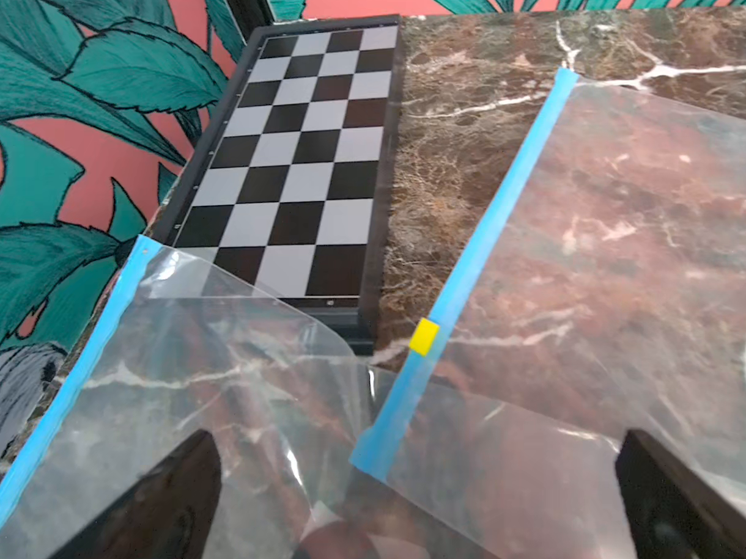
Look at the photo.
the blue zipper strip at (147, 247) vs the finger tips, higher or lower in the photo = higher
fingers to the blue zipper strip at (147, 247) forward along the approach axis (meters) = 0.123
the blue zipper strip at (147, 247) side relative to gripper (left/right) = left
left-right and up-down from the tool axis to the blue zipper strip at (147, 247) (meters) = left 0.139 / down 0.021
